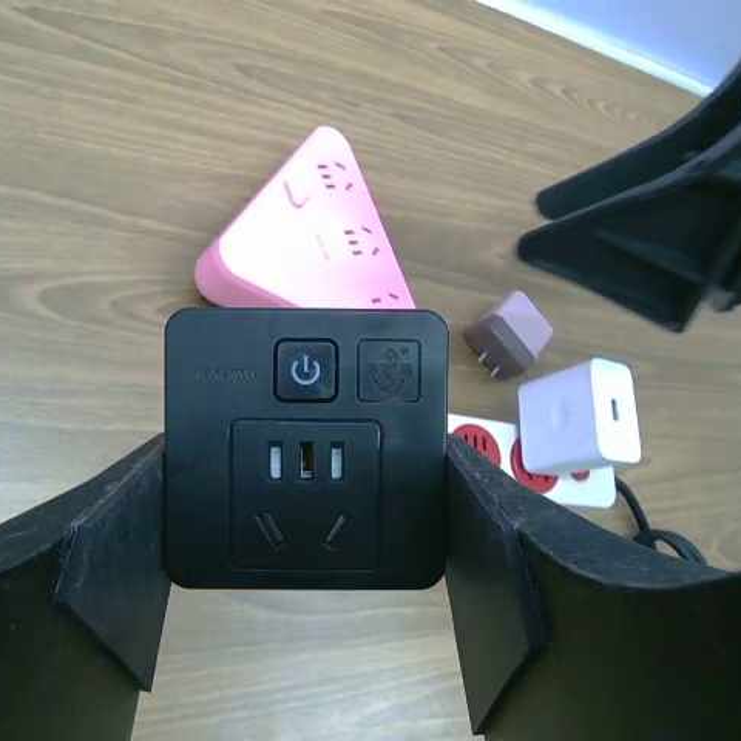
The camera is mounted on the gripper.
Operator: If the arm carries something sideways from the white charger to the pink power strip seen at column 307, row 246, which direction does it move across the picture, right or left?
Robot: Left
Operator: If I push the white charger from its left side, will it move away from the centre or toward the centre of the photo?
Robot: Away from the centre
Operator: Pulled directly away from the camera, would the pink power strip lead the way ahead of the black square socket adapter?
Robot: Yes
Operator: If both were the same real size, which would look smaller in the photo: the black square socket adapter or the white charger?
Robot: The white charger
